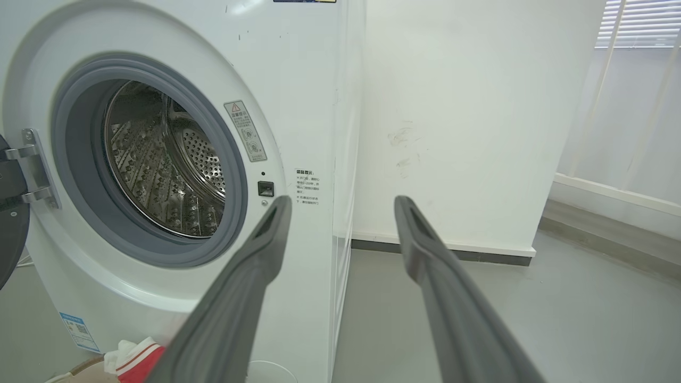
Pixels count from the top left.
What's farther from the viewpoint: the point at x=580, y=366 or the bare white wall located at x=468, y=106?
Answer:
the bare white wall located at x=468, y=106
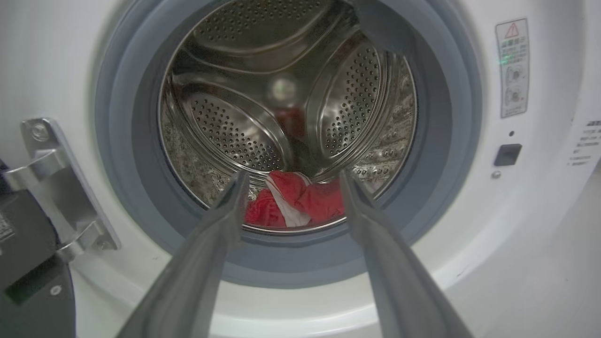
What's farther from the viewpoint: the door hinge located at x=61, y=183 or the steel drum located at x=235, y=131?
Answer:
the steel drum
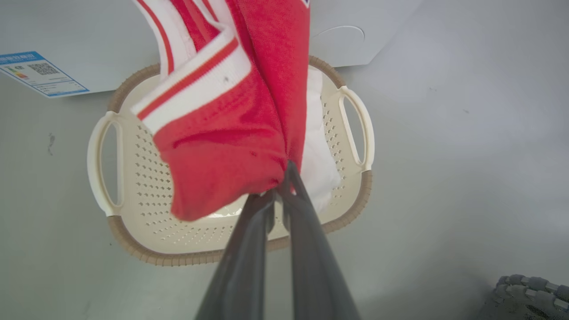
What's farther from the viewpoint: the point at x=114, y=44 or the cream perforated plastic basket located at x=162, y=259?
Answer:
the point at x=114, y=44
